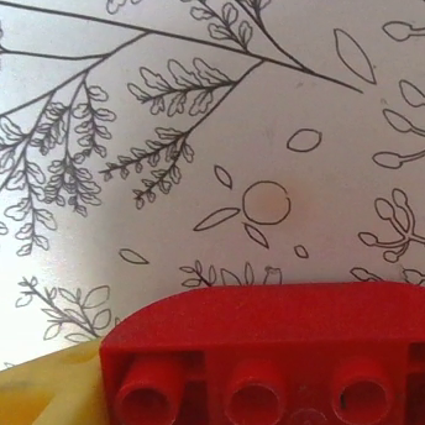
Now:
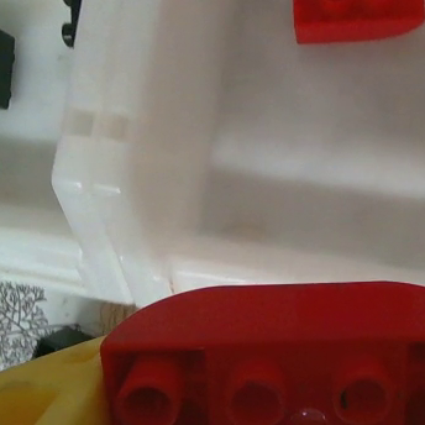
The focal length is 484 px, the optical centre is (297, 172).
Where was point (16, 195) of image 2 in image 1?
out of view
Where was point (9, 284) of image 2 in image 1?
out of view
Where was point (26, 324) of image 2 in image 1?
out of view
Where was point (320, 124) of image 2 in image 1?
out of view
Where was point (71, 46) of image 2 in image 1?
out of view
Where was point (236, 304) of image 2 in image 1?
on the gripper
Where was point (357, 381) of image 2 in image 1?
on the gripper
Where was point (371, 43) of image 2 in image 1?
out of view
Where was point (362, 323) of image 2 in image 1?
on the gripper
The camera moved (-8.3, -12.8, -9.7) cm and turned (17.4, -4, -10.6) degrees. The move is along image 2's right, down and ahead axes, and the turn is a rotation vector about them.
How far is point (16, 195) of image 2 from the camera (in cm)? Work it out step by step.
Match in image 1: out of view, so can't triangulate
Depth by eye ~ 20.3 cm
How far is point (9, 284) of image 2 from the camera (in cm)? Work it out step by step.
Match in image 1: out of view, so can't triangulate
Depth by eye ~ 20.3 cm
